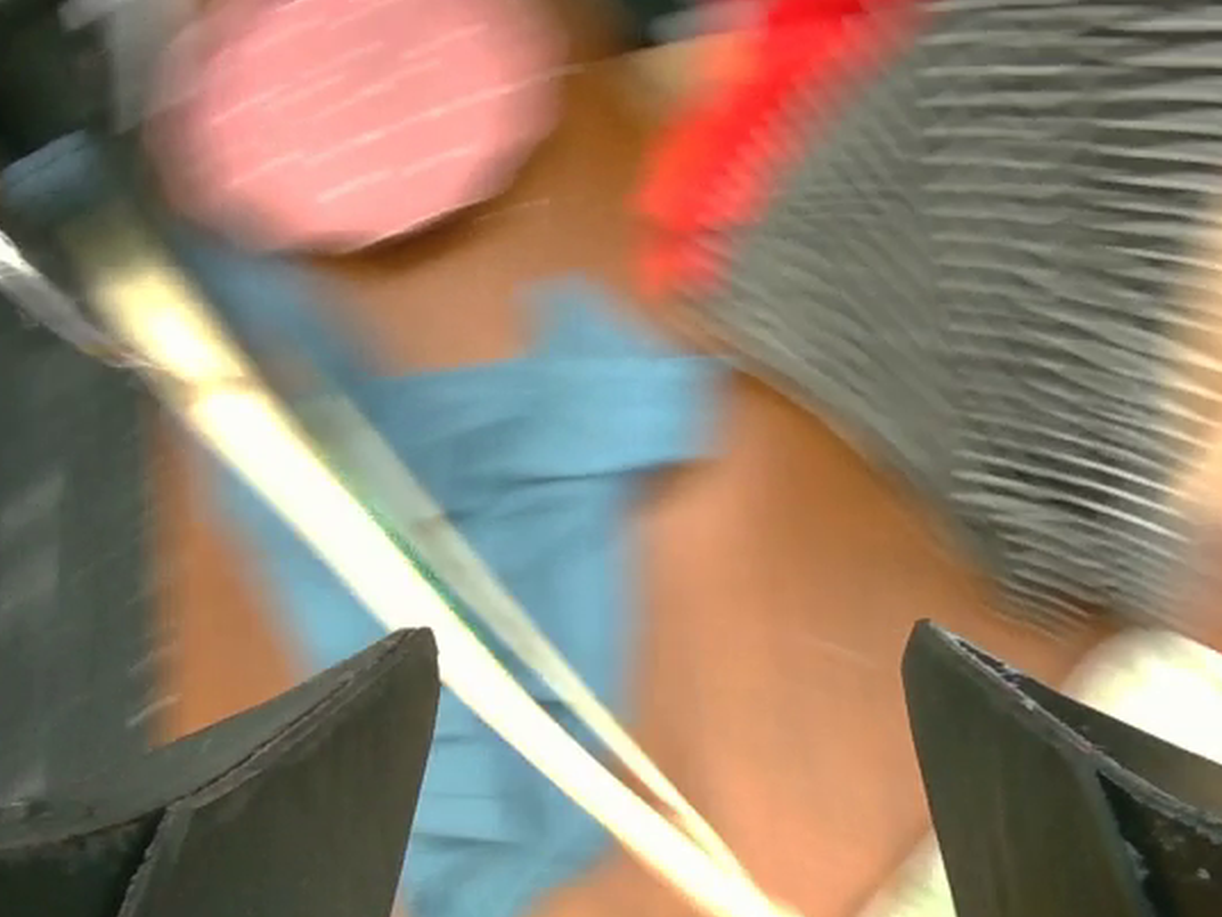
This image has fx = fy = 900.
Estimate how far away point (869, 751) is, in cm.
44.1
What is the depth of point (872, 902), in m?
0.42
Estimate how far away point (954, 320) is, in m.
0.34
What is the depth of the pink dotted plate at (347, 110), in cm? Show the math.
Actual size ~ 22.2 cm
Opposite edges: (165, 112), (555, 112)
Apparent size = 555 - 165 = 390 px
Depth = focal length * actual size / apparent size = 900 * 22.2 / 390 = 51.2 cm
